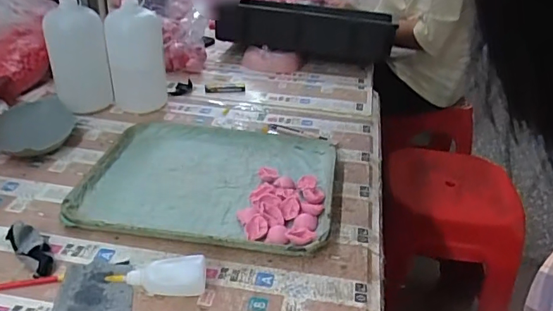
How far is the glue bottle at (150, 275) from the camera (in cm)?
50.2
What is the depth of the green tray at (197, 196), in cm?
66.8
